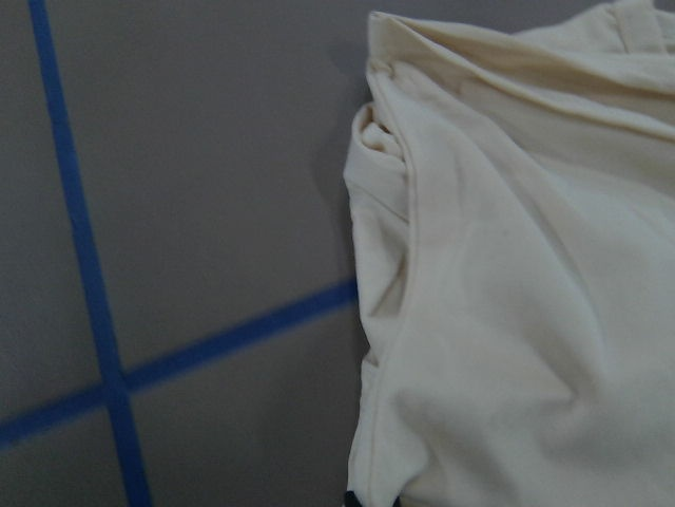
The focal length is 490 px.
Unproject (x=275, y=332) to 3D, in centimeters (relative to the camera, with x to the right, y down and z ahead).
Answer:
(-2.7, 3.3, 21.3)

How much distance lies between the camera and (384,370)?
19.5 cm

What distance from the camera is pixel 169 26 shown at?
0.271 metres

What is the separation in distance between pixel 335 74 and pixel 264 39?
0.150 ft

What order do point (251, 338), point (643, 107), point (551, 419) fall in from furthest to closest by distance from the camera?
point (643, 107)
point (251, 338)
point (551, 419)

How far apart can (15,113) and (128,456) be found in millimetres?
187

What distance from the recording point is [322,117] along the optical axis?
24.7cm

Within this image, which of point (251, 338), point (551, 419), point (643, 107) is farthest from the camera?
point (643, 107)

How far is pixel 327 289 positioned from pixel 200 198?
0.077 meters

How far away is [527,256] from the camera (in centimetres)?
20.7

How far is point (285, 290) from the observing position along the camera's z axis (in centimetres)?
21.9

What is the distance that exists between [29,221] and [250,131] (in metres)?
0.115

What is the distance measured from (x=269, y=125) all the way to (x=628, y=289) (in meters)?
0.180

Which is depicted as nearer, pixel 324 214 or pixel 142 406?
pixel 142 406

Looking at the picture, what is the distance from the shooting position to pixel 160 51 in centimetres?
26.6

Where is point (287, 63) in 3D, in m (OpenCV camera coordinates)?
(-0.027, -0.101, 0.258)

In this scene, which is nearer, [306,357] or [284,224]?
[306,357]

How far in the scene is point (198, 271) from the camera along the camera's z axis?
0.736ft

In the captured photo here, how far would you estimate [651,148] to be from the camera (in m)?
0.224

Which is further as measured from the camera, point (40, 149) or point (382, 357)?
point (40, 149)

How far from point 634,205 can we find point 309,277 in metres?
0.149

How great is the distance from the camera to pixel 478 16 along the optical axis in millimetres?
263

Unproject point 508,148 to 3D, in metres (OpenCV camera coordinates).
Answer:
(0.080, -0.051, 0.230)
